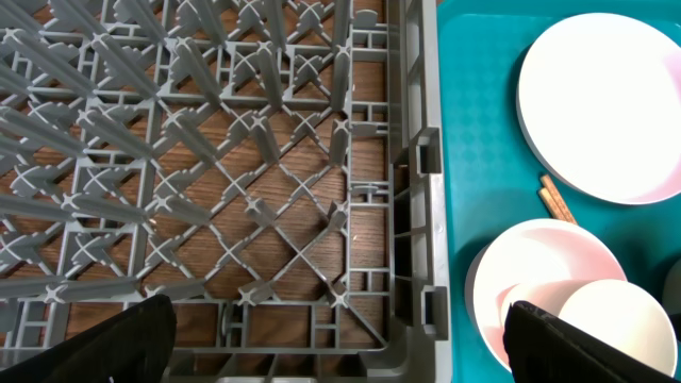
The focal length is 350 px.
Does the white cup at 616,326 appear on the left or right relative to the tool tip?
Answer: Right
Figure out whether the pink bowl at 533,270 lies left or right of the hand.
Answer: Right
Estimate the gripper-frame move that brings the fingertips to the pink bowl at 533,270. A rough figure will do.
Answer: Right 6 inches, then down 4 inches, then forward 6 inches
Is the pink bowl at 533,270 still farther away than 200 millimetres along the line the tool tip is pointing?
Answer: Nope
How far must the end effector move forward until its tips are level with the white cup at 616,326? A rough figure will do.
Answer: 3 inches
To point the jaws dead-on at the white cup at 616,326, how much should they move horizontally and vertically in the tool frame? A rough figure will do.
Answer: Right 7 inches, then down 4 inches
